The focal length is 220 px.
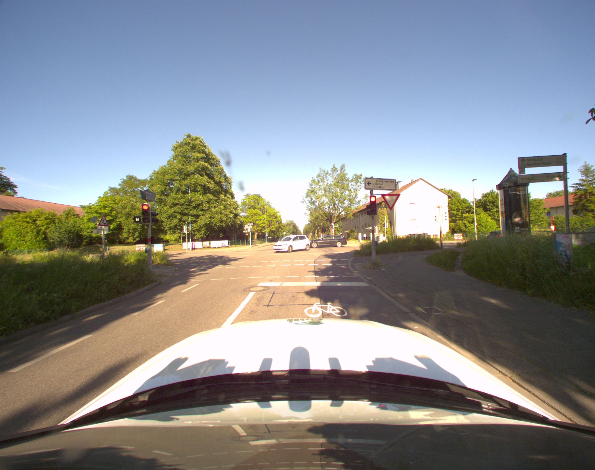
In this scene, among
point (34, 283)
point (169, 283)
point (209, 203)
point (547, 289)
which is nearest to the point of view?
point (547, 289)

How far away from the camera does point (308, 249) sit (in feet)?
73.3

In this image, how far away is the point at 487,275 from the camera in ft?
20.3

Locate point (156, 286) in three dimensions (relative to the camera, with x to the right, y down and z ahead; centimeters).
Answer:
(-500, 181, 767)

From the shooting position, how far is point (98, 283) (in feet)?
18.8

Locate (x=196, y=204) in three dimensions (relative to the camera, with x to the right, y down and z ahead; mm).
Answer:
(-14007, -3829, 29754)

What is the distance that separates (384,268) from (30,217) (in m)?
47.0

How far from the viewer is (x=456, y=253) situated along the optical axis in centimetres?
1087

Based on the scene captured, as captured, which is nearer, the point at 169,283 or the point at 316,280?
the point at 316,280

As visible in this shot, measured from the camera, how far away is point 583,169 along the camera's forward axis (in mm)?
37637

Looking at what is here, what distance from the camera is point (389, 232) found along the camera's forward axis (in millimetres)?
33095

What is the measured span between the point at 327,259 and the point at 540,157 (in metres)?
9.90

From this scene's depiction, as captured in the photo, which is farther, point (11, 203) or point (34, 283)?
point (11, 203)

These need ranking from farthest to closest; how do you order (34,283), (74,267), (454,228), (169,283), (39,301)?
(454,228)
(169,283)
(74,267)
(34,283)
(39,301)

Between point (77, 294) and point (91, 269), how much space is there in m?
1.00

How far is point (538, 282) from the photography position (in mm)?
4871

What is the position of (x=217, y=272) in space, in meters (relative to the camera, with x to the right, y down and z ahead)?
(-3.71, 1.69, 9.77)

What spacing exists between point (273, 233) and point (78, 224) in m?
41.2

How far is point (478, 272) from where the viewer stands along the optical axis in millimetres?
6592

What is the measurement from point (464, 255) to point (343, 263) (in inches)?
201

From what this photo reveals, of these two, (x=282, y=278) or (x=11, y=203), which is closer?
(x=282, y=278)

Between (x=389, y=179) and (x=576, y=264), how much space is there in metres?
6.21

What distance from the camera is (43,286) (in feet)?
16.1
